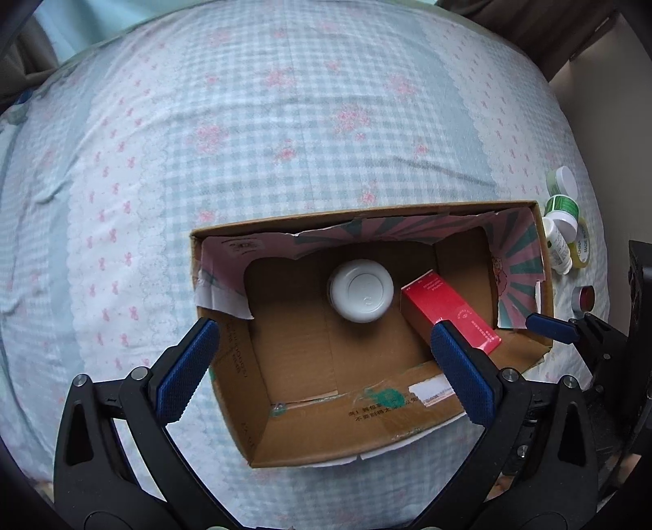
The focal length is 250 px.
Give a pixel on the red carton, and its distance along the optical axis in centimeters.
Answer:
(448, 311), 20.0 centimeters

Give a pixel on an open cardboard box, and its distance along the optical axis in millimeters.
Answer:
(227, 359), 153 millimeters

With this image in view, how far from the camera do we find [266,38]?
0.269 m

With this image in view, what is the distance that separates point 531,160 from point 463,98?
16.9 cm

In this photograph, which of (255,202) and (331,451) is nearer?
(331,451)

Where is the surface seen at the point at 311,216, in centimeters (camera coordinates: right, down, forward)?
(-0.9, -2.0, 15.0)

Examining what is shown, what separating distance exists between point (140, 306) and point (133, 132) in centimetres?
22.3

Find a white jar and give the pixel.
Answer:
(362, 290)

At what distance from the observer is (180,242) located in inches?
8.96

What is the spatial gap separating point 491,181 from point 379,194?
7.20 inches

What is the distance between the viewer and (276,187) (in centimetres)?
24.8

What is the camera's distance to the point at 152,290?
21.6 centimetres

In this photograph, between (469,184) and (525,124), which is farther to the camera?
(525,124)

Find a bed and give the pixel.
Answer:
[245, 122]

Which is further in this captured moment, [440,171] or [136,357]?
[440,171]

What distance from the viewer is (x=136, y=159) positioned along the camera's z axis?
22.7 cm

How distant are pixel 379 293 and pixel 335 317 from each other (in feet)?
0.186

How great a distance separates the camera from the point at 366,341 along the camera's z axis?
24.1 centimetres

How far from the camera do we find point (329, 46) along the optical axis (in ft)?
0.919

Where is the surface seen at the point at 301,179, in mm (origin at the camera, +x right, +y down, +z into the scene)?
(-26, -72, 253)

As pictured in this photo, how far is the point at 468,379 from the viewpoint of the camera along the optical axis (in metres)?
0.072
